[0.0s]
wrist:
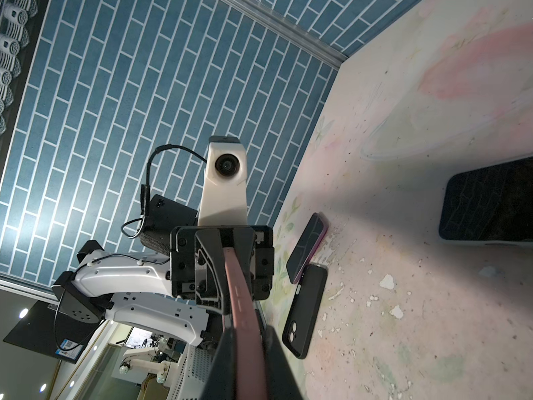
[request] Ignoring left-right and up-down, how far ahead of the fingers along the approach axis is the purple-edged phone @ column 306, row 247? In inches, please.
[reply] 13.3
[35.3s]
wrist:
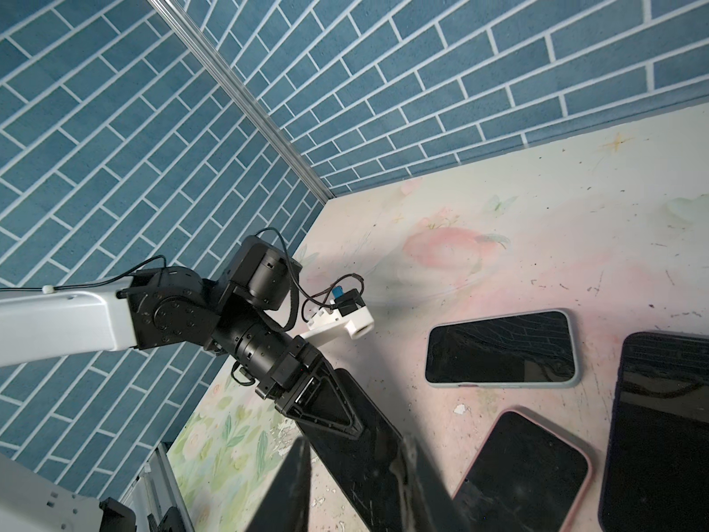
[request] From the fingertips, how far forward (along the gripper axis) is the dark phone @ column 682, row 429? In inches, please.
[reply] 3.1
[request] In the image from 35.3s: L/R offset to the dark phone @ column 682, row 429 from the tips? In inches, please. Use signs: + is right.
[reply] +9.2
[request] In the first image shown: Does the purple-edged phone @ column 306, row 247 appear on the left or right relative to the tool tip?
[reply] right
